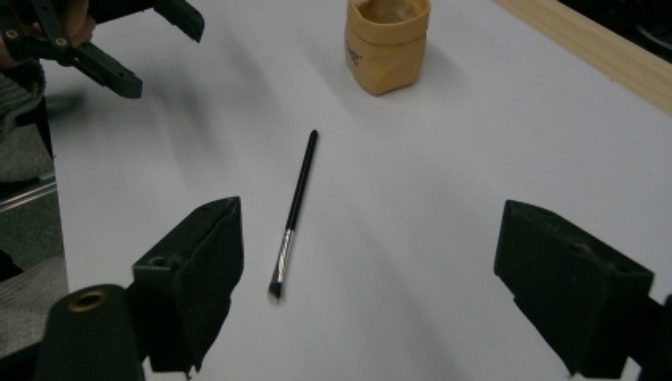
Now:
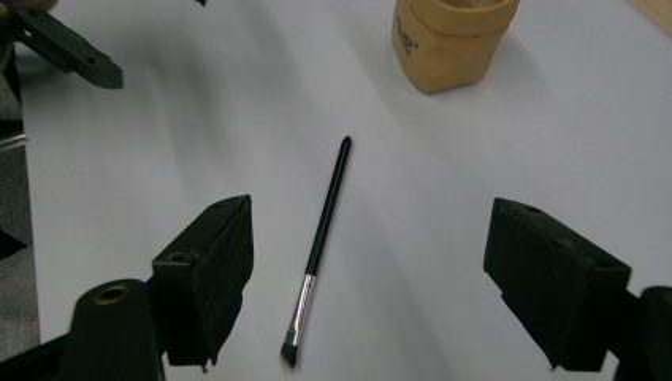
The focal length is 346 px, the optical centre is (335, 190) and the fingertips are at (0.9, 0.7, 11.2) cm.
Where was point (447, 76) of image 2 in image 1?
[388, 79]
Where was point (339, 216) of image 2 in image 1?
[309, 198]
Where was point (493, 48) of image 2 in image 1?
[421, 54]
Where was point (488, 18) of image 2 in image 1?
[408, 28]
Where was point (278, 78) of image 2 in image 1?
[256, 95]
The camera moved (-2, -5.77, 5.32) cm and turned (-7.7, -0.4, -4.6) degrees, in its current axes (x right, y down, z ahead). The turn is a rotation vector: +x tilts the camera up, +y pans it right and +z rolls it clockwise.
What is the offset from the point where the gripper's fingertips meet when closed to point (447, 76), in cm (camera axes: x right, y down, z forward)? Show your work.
In image 1: (388, 79)
Lens distortion: small
Corrected for the turn = (388, 79) rotated by (7.7, 0.4, 4.6) degrees = (405, 30)
Parallax in y = 30 - 76 = -46 px
Pixels from centre = 30 - 190 = -160 px
Depth = (focal length * move down - pixels from centre * move ahead) / parallax = (346 * (-5.77) - (-160) * 5.32) / (-46) = (-1996.42 - (-851.2)) / (-46) = -1145.22 / (-46) = 24.9 cm
Right of the camera = (x - centre x) * depth / focal length = (447 - 335) * 24.9 / 346 = 8.1 cm
Down from the camera = (y - centre y) * depth / focal length = (76 - 190) * 24.9 / 346 = -8.2 cm
Offset = (right, down, depth) - fingertips = (8.1, -8.2, 24.9) - (0.9, 0.7, 11.2) = (7.2, -8.9, 13.7) cm
Between the fingers? no
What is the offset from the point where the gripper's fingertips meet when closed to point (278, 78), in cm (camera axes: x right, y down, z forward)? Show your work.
In image 1: (256, 95)
Lens distortion: small
Corrected for the turn = (256, 95) rotated by (7.7, 0.4, 4.6) degrees = (265, 37)
Parallax in y = 37 - 78 = -41 px
Pixels from centre = 37 - 190 = -153 px
Depth = (focal length * move down - pixels from centre * move ahead) / parallax = (346 * (-5.77) - (-153) * 5.32) / (-41) = (-1996.42 - (-813.96)) / (-41) = -1182.46 / (-41) = 28.8 cm
Right of the camera = (x - centre x) * depth / focal length = (278 - 335) * 28.8 / 346 = -4.7 cm
Down from the camera = (y - centre y) * depth / focal length = (78 - 190) * 28.8 / 346 = -9.3 cm
Offset = (right, down, depth) - fingertips = (-4.7, -9.3, 28.8) - (0.9, 0.7, 11.2) = (-5.6, -10.0, 17.6) cm
Between the fingers? no
